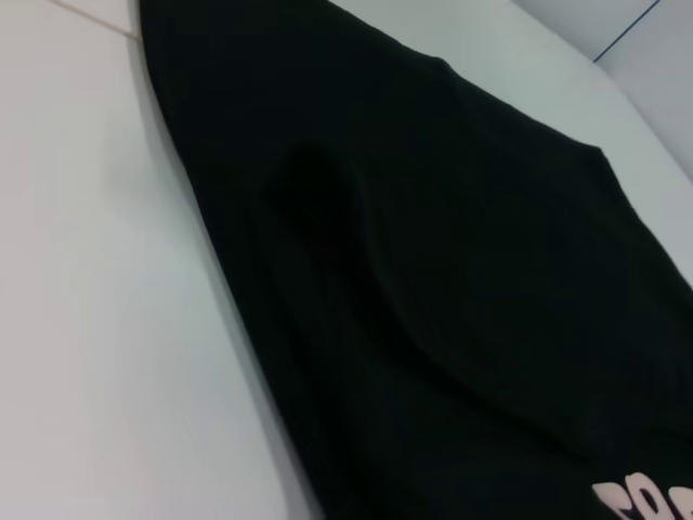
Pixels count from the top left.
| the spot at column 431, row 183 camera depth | 40.8 cm |
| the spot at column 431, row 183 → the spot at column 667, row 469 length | 20.6 cm |
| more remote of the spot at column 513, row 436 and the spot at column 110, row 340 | the spot at column 513, row 436 |
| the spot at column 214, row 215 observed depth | 26.3 cm |
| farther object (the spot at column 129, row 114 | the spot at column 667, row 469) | the spot at column 667, row 469 |
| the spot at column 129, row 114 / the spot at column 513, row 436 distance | 21.3 cm |
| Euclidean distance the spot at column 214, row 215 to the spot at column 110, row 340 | 7.8 cm |
